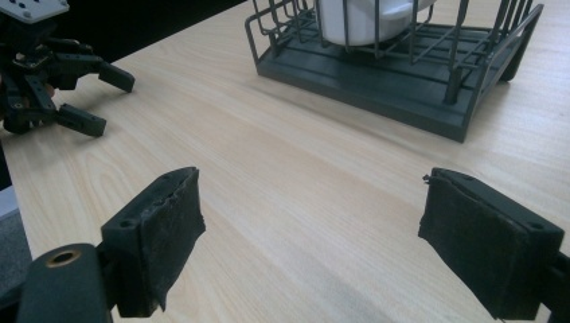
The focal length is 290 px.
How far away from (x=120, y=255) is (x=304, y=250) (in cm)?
12.0

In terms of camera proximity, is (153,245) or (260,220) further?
(260,220)

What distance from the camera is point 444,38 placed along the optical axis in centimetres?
22.4

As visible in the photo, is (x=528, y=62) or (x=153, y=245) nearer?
(x=153, y=245)

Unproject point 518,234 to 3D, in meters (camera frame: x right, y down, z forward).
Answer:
(0.052, 0.016, 0.064)

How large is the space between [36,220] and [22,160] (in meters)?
0.116

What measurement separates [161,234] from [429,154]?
0.188m

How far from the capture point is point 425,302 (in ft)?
0.451

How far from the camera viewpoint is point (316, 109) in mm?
268

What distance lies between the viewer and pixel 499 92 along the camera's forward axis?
0.781 ft

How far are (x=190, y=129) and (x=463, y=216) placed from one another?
0.826 ft

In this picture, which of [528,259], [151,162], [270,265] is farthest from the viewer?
[151,162]

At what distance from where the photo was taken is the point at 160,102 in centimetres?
34.0

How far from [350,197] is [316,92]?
0.131m

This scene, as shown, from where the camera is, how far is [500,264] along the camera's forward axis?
6.9 centimetres

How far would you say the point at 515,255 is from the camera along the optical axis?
0.065 meters

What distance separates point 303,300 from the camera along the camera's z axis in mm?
148

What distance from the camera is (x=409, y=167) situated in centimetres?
19.8

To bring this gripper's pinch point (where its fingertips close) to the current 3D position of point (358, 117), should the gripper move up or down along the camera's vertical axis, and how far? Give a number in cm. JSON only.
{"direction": "up", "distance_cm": 4.3}

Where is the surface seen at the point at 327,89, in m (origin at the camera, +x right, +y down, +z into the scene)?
(0.040, -0.066, 0.271)

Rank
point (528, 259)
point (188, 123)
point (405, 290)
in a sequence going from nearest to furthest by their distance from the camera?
1. point (528, 259)
2. point (405, 290)
3. point (188, 123)

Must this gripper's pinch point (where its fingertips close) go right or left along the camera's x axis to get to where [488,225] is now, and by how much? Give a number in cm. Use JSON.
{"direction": "right", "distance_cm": 4.2}

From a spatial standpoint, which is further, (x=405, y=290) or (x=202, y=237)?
(x=202, y=237)

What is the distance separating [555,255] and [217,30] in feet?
1.725

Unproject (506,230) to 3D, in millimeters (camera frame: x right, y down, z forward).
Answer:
(51, 16, 67)

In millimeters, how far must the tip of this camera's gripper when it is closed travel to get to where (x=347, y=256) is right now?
72

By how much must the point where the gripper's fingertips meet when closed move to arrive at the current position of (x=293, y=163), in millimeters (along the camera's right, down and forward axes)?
(-2, -5, 110)
